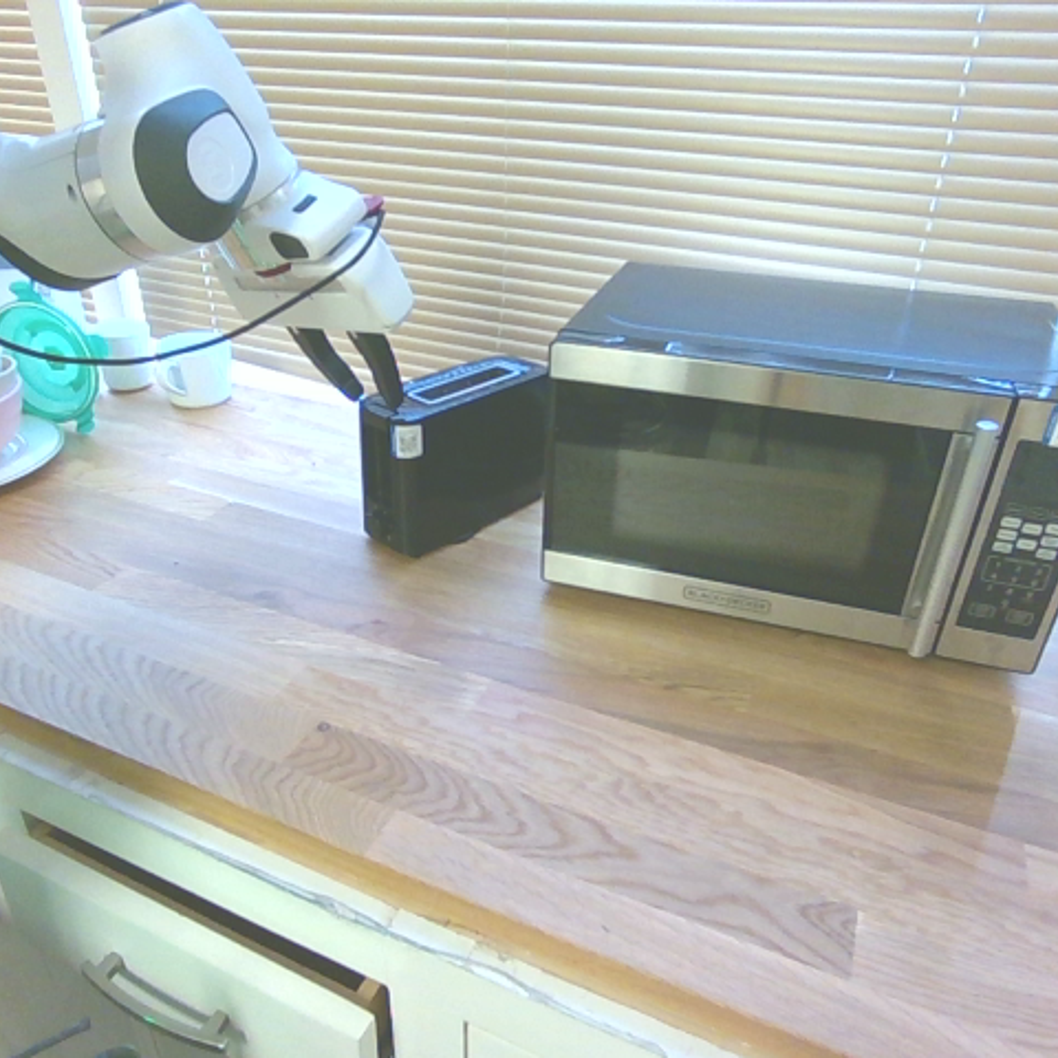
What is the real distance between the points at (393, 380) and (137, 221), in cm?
26.6
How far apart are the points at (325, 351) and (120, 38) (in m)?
0.292
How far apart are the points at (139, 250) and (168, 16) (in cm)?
14.7
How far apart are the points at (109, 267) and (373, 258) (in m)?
0.183
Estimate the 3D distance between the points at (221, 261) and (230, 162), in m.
0.187
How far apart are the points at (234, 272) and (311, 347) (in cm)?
8.9
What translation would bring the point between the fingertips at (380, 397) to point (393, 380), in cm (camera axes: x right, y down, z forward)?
1.8, -0.9, -4.6
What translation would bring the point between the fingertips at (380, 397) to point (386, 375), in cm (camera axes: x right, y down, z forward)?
1.4, -1.1, -5.5
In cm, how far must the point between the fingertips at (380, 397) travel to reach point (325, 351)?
6.5
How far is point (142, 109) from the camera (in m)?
0.528
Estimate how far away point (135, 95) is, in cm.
53.5
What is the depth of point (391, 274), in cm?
66.5
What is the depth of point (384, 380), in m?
0.761
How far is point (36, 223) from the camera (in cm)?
56.2
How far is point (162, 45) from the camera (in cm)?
55.3
